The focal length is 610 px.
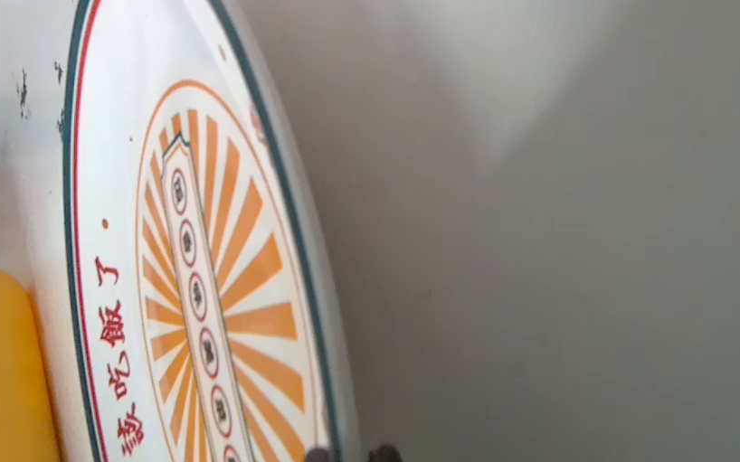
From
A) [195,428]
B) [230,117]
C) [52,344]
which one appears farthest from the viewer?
[52,344]

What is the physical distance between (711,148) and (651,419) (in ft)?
0.104

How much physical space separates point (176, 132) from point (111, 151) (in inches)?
1.89

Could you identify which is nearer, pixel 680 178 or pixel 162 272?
pixel 680 178

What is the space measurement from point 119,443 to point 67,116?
0.354 ft

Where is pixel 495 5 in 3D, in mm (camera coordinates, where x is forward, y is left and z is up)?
(83, -18, 30)

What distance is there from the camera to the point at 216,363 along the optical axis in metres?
0.158

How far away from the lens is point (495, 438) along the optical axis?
0.099 metres

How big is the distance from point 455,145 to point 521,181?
12 millimetres

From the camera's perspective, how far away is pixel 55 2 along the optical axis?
0.853ft

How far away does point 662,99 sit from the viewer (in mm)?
69

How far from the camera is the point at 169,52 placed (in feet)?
0.498

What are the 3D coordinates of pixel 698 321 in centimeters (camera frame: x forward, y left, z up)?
(7.2, -3.7, -0.9)

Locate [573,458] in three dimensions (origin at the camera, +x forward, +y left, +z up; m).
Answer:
(0.089, -0.027, -0.028)

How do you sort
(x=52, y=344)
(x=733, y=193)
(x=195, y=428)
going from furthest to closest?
1. (x=52, y=344)
2. (x=195, y=428)
3. (x=733, y=193)

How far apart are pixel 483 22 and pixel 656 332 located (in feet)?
0.143

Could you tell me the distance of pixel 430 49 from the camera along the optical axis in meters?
0.093

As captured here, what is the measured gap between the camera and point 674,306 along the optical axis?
7.4 centimetres

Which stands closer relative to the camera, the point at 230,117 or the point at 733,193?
the point at 733,193

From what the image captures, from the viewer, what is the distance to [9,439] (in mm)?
308

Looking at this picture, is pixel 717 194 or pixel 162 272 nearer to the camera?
pixel 717 194

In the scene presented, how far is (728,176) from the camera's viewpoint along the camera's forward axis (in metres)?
0.066
